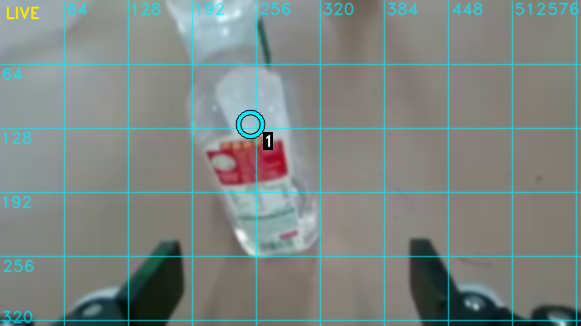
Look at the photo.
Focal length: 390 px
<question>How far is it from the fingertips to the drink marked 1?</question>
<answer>around 2.7 in</answer>
